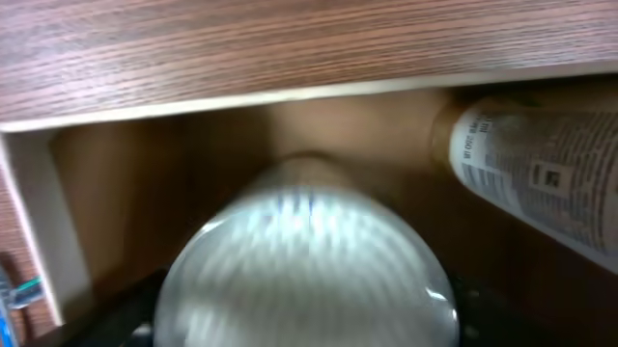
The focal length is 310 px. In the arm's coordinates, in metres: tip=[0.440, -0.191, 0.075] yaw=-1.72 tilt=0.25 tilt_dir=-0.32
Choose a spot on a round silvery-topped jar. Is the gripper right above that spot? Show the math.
Round silvery-topped jar: at (304, 270)
Where the gripper would land: (306, 284)
Error right in the picture ~ -0.001 m
Error up in the picture ~ 0.018 m
Picture right, in the arm's axes = (cos(yaw), sin(yaw)) = (cos(-1.72), sin(-1.72)) = (-0.149, -0.989)
Picture up, in the arm's axes = (-sin(yaw), cos(yaw)) = (0.989, -0.149)
Move = error right * picture right + error up * picture up = -0.001 * (-0.149, -0.989) + 0.018 * (0.989, -0.149) = (0.018, -0.002) m
Goal = tip + move = (0.440, -0.191) + (0.018, -0.002) = (0.458, -0.193) m
Length of the move = sqrt(0.018**2 + (-0.002)**2) = 0.018 m
Lined up (within 0.02 m)? 0.018 < 0.02, so yes
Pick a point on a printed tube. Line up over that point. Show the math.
Printed tube: at (541, 178)
Where the gripper would land: (306, 284)
Error right in the picture ~ 0.070 m
Error up in the picture ~ 0.034 m
Picture right, in the arm's axes = (cos(yaw), sin(yaw)) = (cos(-1.72), sin(-1.72)) = (-0.149, -0.989)
Picture up, in the arm's axes = (-sin(yaw), cos(yaw)) = (0.989, -0.149)
Move = error right * picture right + error up * picture up = 0.070 * (-0.149, -0.989) + 0.034 * (0.989, -0.149) = (0.023, -0.074) m
Goal = tip + move = (0.440, -0.191) + (0.023, -0.074) = (0.463, -0.265) m
Length of the move = sqrt(0.023**2 + (-0.074)**2) = 0.077 m
Already lined up (within 0.02 m)? 0.077 >= 0.02, so no
